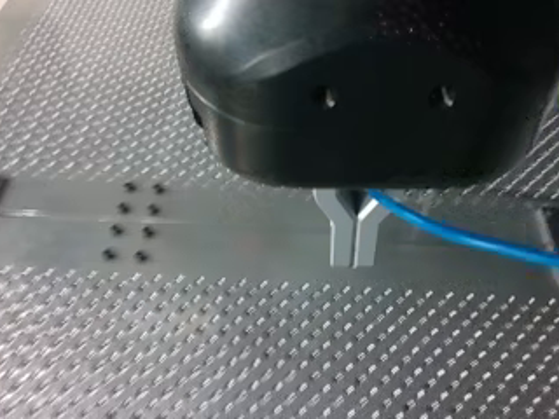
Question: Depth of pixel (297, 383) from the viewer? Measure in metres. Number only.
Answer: 0.444

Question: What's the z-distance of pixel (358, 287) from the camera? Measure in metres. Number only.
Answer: 0.506

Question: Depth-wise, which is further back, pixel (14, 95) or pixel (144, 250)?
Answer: pixel (14, 95)

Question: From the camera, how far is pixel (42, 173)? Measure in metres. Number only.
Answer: 0.594

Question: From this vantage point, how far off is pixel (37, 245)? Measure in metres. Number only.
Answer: 0.533

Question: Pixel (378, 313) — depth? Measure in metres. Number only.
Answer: 0.487

